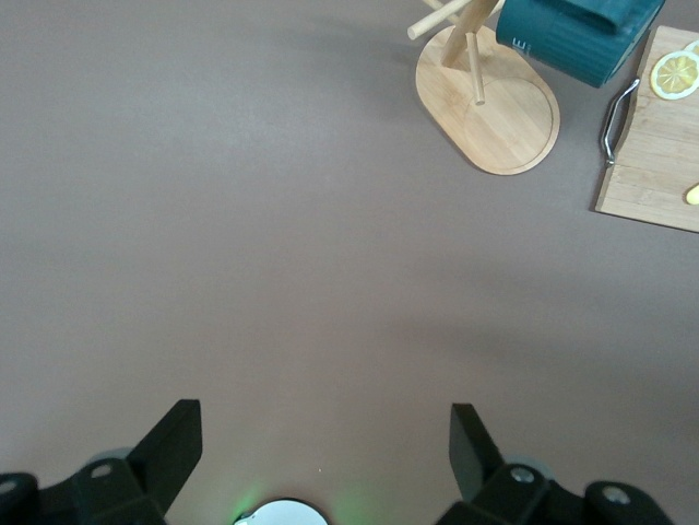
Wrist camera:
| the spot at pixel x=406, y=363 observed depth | 25.6 in |
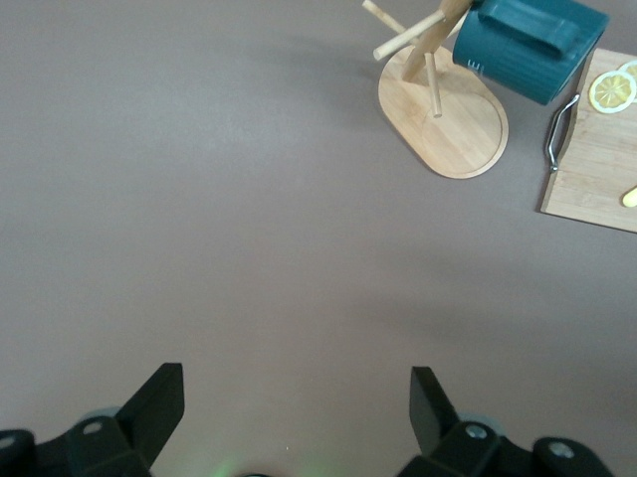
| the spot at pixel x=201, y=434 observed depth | 26.8 in |
